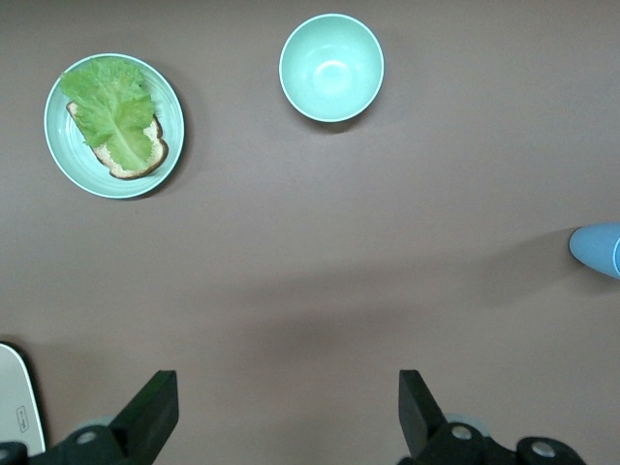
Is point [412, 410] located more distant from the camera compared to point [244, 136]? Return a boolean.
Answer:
False
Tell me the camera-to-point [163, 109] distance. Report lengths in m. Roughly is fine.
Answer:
0.54
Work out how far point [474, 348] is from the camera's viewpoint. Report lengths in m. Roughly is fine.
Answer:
0.58
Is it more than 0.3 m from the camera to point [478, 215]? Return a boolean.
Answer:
True
